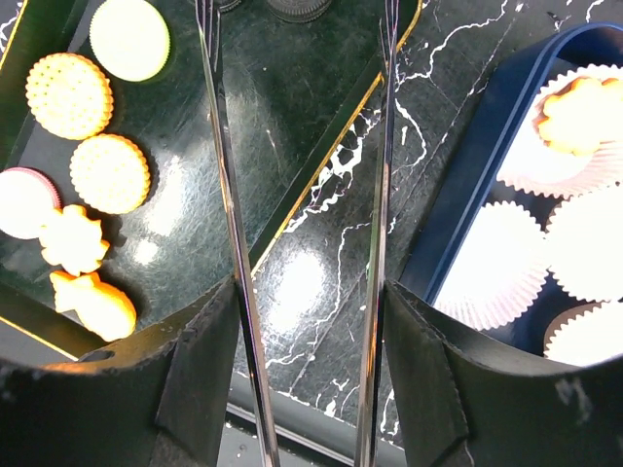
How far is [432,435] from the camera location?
3.27 inches

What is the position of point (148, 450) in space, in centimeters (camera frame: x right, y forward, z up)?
(-3.0, 6.8, -3.8)

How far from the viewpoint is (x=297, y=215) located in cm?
24.7

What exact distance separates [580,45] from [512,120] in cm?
5.6

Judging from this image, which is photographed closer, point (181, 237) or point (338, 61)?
point (338, 61)

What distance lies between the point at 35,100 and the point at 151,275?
124mm

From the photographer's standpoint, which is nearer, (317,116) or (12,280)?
(317,116)

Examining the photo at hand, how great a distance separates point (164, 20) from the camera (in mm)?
219

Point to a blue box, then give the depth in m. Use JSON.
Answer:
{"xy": [467, 175], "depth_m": 0.203}

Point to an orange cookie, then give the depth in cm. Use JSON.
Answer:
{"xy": [583, 111], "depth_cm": 20.7}

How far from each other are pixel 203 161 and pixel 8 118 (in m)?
0.12

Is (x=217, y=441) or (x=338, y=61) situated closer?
(x=217, y=441)

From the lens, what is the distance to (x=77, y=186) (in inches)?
9.17

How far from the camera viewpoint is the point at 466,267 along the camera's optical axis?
0.768 feet

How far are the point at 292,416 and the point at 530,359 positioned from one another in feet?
0.82

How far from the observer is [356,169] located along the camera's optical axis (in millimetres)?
239

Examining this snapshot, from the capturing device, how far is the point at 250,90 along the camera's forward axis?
22.7 cm

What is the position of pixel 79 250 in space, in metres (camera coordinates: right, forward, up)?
(-0.149, 0.239, -0.008)

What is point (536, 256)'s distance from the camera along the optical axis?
0.722ft
